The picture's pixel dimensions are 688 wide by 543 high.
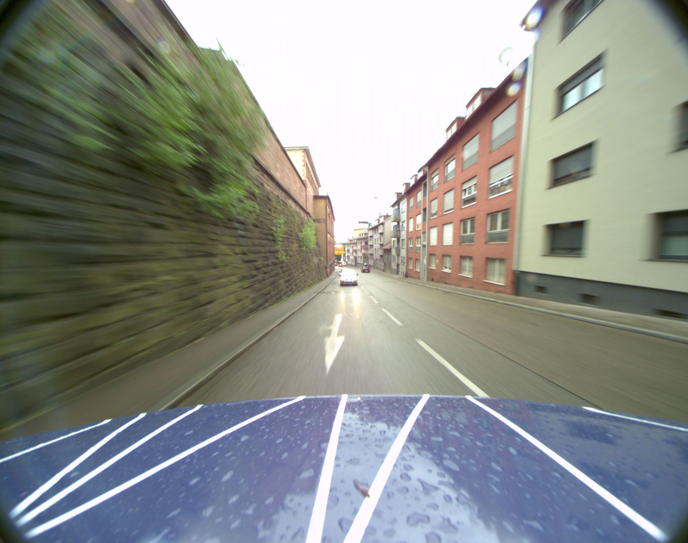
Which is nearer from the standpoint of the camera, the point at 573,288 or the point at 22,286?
the point at 22,286

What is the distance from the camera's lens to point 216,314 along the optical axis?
19.7 feet

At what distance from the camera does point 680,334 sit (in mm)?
5774

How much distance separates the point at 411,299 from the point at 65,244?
12843 millimetres

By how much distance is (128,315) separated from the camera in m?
3.72

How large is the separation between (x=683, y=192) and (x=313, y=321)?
10516 mm

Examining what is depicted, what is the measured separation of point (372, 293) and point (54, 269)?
1542cm

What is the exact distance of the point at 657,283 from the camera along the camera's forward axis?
21.9 feet

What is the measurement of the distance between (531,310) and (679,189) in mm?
5010

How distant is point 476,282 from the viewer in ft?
53.9

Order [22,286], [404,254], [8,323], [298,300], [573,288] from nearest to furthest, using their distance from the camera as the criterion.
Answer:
[8,323], [22,286], [573,288], [298,300], [404,254]

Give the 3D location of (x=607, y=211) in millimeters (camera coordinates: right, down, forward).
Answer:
(8571, -2052, 7910)

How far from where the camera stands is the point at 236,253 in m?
7.76

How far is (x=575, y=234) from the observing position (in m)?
9.34

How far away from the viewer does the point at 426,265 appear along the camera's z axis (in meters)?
26.6

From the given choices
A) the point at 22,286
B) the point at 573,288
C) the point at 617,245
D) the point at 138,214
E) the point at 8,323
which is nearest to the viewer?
the point at 8,323

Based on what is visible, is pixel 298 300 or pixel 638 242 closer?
pixel 638 242

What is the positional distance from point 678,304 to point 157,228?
12.5m

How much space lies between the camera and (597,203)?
27.1 ft

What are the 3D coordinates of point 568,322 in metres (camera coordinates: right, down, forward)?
(7.01, 1.53, 7.59)

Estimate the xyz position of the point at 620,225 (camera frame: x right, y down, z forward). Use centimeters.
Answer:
(858, -153, 754)

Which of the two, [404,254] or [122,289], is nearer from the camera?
[122,289]

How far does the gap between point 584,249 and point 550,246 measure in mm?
1494
